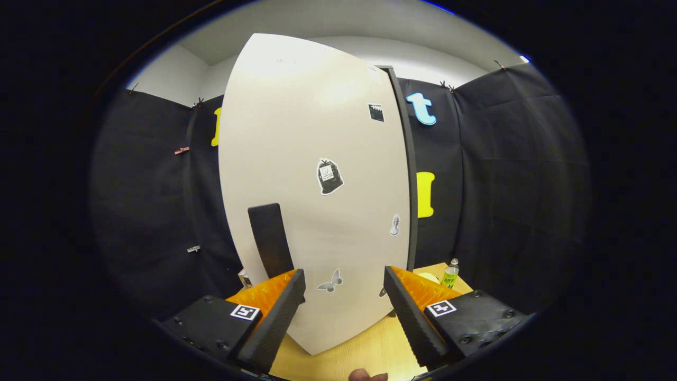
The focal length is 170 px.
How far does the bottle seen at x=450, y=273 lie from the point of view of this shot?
22.7 inches.
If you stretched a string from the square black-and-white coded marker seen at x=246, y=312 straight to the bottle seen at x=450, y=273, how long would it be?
31.1 inches.
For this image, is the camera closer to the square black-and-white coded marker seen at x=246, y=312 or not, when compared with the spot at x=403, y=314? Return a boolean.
True
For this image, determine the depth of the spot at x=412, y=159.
15.2 inches.
